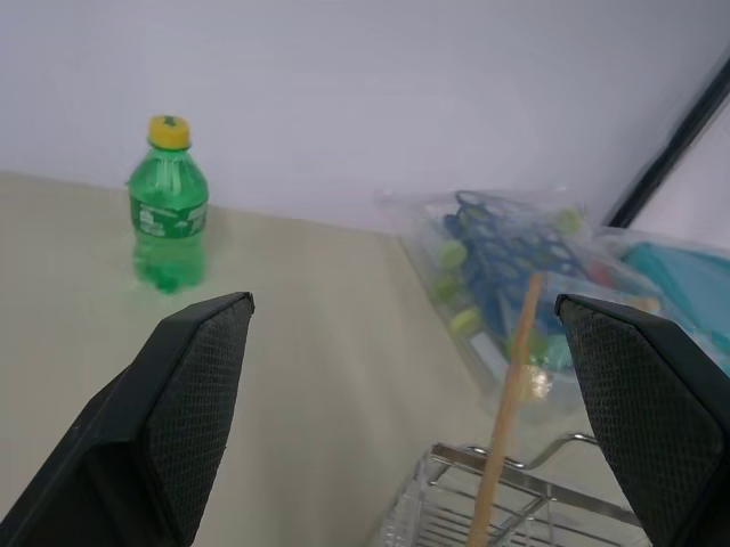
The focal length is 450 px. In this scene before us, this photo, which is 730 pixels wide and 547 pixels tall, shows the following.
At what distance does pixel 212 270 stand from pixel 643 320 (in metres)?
0.437

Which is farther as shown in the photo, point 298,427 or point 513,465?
point 298,427

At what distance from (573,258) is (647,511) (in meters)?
0.487

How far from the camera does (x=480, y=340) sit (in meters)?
0.451

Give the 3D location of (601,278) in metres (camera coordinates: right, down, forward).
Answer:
(0.259, 0.004, 0.489)

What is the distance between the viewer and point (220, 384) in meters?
0.082

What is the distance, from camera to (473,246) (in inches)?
19.81

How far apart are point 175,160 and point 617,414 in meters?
0.359

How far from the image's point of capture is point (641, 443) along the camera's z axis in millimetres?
73

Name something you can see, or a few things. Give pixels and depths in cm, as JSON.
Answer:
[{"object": "green soda bottle", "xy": [168, 206], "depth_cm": 36.8}]

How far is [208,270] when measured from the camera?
46.2 centimetres

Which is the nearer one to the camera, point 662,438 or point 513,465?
point 662,438

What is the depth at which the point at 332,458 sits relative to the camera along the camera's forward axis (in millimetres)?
339

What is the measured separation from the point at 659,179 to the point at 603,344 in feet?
3.018

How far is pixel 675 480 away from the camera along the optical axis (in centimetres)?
6.4

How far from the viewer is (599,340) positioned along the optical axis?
8.6cm

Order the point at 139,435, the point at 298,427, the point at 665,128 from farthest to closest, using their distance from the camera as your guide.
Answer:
1. the point at 665,128
2. the point at 298,427
3. the point at 139,435

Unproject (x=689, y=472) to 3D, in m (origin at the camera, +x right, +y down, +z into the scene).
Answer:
(0.045, 0.027, 0.062)
